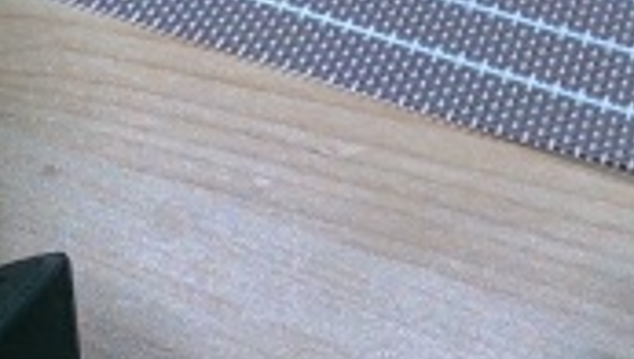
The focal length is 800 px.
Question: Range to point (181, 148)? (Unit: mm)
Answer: 124

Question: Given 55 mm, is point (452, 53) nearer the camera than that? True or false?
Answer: false

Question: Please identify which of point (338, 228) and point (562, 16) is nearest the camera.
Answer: point (338, 228)

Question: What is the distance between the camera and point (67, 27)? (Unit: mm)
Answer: 138

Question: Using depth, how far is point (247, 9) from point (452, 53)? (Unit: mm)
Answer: 36

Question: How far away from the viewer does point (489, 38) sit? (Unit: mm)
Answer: 137

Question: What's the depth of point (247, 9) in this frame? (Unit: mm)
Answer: 140

